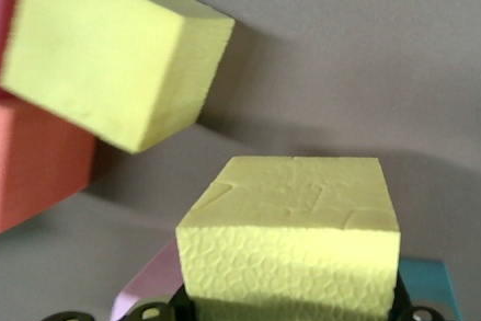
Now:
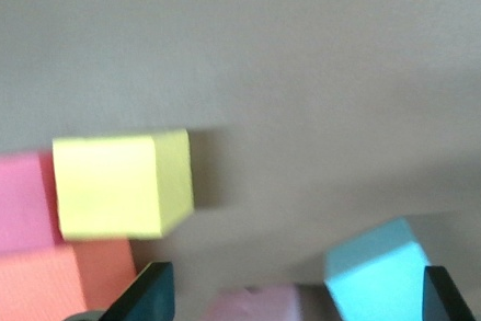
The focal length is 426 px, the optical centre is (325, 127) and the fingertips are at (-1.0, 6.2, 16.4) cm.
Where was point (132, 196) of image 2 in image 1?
[117, 83]
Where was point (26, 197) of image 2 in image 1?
out of view
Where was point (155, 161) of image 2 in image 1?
[171, 52]
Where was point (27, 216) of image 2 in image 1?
out of view
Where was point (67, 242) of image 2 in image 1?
[6, 94]
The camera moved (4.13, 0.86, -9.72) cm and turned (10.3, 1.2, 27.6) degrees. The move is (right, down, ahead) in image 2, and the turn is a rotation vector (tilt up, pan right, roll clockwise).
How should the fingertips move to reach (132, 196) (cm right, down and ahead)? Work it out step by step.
Match in image 1: (117, 83)
Lens distortion: small
Without the rotation = (117, 83) rotated by (-10.3, -1.2, -27.6) degrees = (124, 263)
Disparity in y = 263 − 196 = 67 px
Pixels from centre = 263 − 127 = 136 px
Depth = (focal length × move down − pixels from centre × move ahead) ÷ disparity = (426 × 0.86 − 136 × (-9.72)) ÷ 67 = (366.36 − (-1321.92)) ÷ 67 = 1688.28 ÷ 67 = 25.2 cm
Right of the camera = (x − centre x) × depth ÷ focal length = (132 − 325) × 25.2 ÷ 426 = -11.4 cm
Down from the camera = (y − centre y) × depth ÷ focal length = (196 − 127) × 25.2 ÷ 426 = 4.1 cm
From the fingertips = (right, down, depth) − fingertips = (-11.4, 4.1, 25.2) − (-1.0, 6.2, 16.4) = (-10.4, -2.1, 8.8) cm
Between the fingers? no
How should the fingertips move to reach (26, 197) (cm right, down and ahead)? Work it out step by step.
Match in image 1: out of view, so can't triangulate
Depth ≈ 25.8 cm
Right of the camera ≈ -18.3 cm
Down from the camera ≈ 4.3 cm
From the fingertips = (right, down, depth) − fingertips = (-18.3, 4.3, 25.8) − (-1.0, 6.2, 16.4) = (-17.3, -1.9, 9.4) cm
Between the fingers? no
